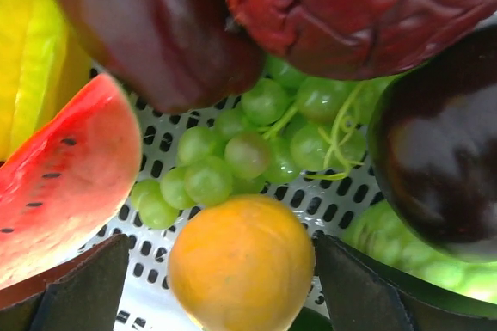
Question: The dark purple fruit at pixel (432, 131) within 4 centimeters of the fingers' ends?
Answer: no

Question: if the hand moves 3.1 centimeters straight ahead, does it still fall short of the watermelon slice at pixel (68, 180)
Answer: no

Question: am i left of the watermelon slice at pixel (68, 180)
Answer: no

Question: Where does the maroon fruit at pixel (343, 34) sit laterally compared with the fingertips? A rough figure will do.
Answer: 3 centimeters right

